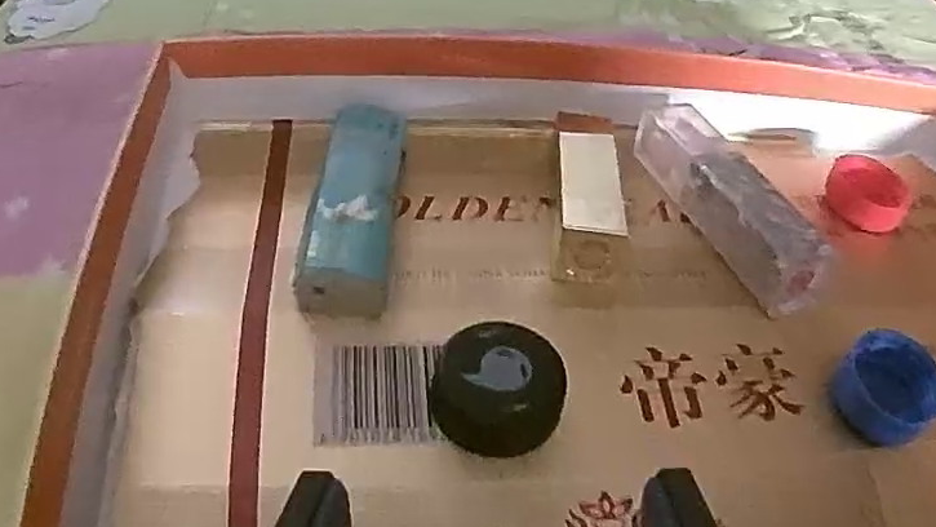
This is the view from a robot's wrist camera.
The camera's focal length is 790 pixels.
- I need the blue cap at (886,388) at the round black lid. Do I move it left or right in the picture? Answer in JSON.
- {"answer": "left"}
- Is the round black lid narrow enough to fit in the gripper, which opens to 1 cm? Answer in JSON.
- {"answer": false}
